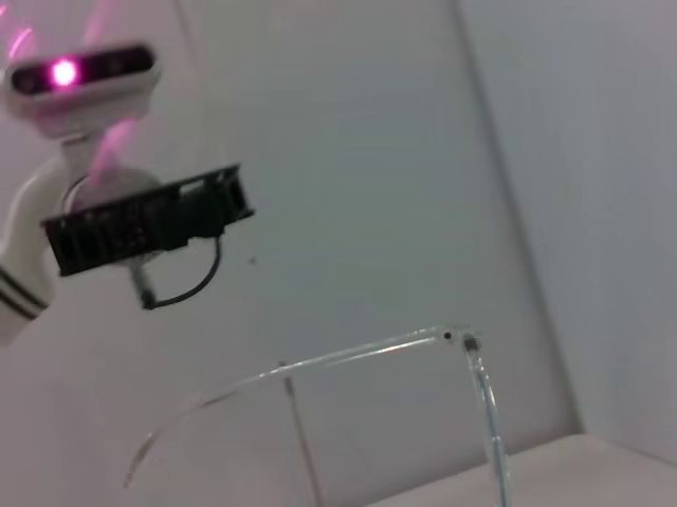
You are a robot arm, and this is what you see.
Prompt: what is distance of the spot at pixel column 50, row 35 to the camera
Response: Roughly 735 mm from the viewpoint.

Prompt: what is distance of the spot at pixel column 292, row 111 to the camera
Response: Roughly 812 mm from the viewpoint.

Prompt: what is distance of the spot at pixel column 508, row 18 to the camera
Response: Roughly 796 mm from the viewpoint.

Prompt: what is distance of the spot at pixel column 551, row 87 to the camera
Response: Roughly 756 mm from the viewpoint.

Prompt: what is distance of the spot at pixel column 390, row 487 to the camera
Response: Roughly 868 mm from the viewpoint.

